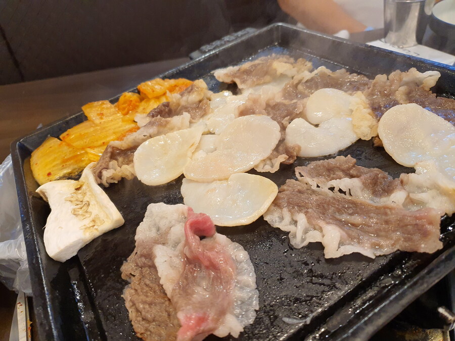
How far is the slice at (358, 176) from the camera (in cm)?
24.9
